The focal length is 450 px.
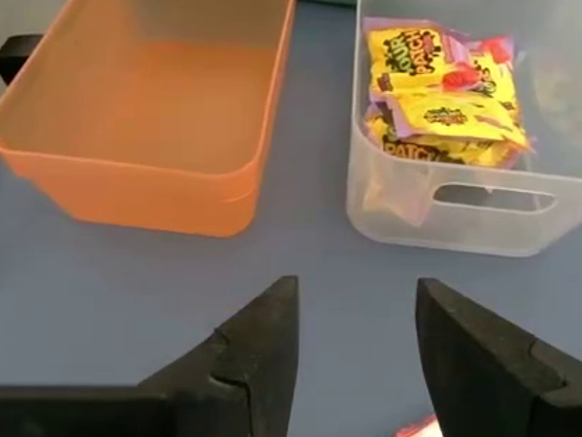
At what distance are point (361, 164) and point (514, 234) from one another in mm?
94

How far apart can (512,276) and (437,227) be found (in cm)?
5.9

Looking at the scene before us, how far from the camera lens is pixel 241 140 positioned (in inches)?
11.72

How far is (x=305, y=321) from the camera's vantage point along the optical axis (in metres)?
0.234

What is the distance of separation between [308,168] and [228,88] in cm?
8.8

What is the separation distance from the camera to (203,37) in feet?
1.128

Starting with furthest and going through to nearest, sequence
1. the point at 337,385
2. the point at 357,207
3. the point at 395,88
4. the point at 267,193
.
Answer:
the point at 395,88 > the point at 267,193 > the point at 357,207 > the point at 337,385

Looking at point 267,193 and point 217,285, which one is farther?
point 267,193

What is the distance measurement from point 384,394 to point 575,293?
0.126 m

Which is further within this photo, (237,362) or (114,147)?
(114,147)

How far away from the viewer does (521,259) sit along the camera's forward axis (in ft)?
0.837

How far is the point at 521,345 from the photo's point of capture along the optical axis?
69 millimetres

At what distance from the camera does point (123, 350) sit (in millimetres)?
225

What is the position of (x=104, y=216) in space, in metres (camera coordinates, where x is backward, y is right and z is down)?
(-0.250, -0.100, -0.001)

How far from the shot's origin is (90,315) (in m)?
0.234

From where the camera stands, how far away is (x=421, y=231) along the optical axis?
0.785 feet

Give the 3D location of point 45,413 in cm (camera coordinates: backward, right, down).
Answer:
(-3.6, -1.9, 1.5)

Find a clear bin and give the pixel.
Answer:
[498, 116]
